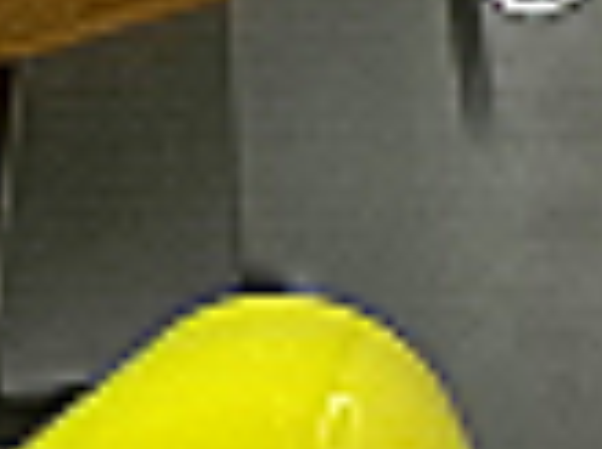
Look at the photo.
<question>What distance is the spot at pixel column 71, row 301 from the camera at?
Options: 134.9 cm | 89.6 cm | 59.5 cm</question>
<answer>59.5 cm</answer>
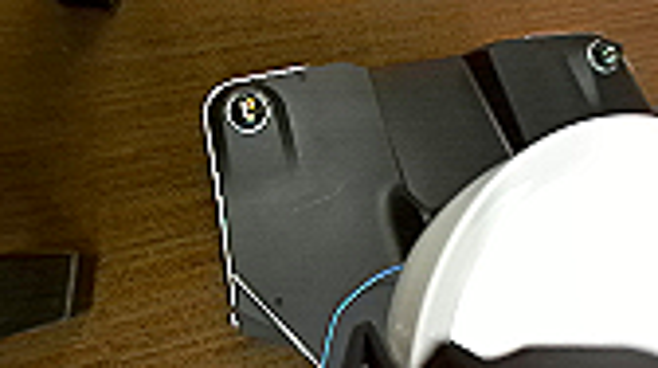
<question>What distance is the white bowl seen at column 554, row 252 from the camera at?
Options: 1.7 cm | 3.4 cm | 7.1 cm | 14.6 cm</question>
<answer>14.6 cm</answer>
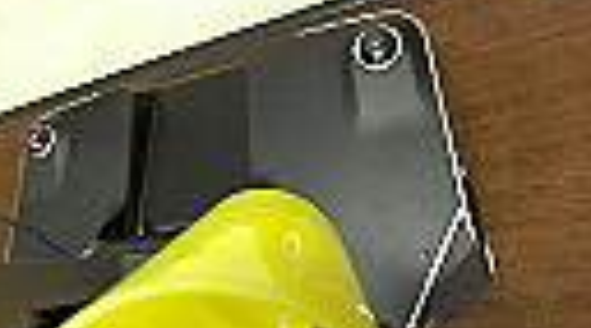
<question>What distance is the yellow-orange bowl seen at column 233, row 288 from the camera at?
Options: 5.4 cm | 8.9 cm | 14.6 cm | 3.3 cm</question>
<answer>8.9 cm</answer>
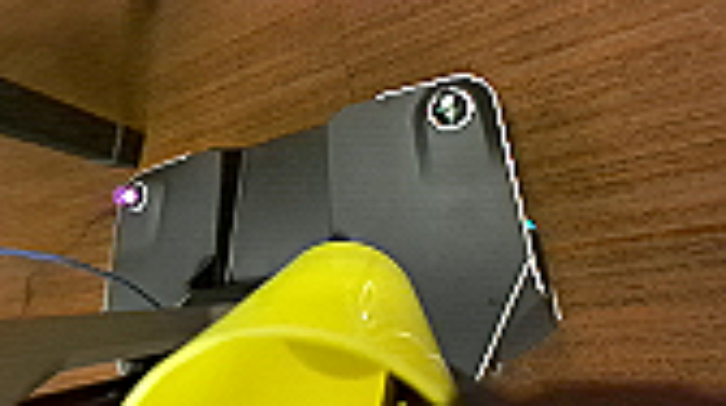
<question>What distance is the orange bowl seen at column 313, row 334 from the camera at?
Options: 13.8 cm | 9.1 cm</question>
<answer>9.1 cm</answer>
